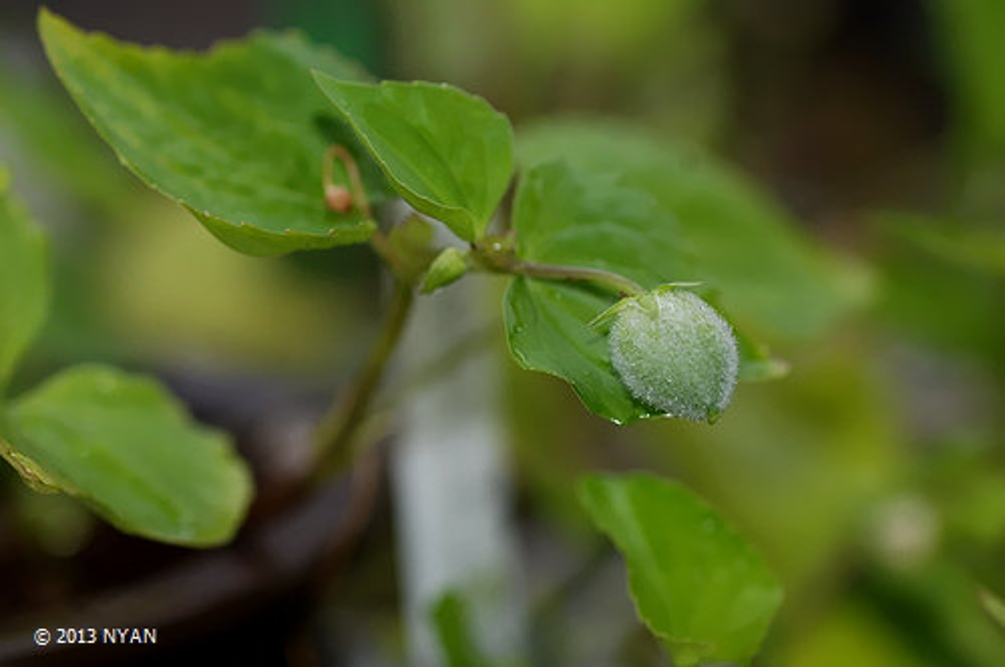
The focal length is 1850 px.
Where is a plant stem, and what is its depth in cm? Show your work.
Position in the image: (362, 388)
Edge pixels: (320, 473), (411, 286)
Size in the image = sqrt((411 - 320)^2 + (473 - 286)^2) = 208 px
Physical size: about 1.3 cm
Depth = focal length * physical size / size in the image = 1850 * 1.3 / 208 = 11.6 cm
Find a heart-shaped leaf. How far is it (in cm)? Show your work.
Position in the image: (216, 131)
Edge pixels: (39, 27), (372, 224)
Size in the image = sqrt((372 - 39)^2 + (224 - 27)^2) = 387 px
Physical size: about 2.3 cm
Depth = focal length * physical size / size in the image = 1850 * 2.3 / 387 = 11.0 cm
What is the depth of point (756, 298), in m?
0.137
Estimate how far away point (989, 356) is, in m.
0.156
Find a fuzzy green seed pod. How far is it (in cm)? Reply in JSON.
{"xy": [674, 352], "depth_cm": 9.6}
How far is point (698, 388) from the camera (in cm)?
9.7
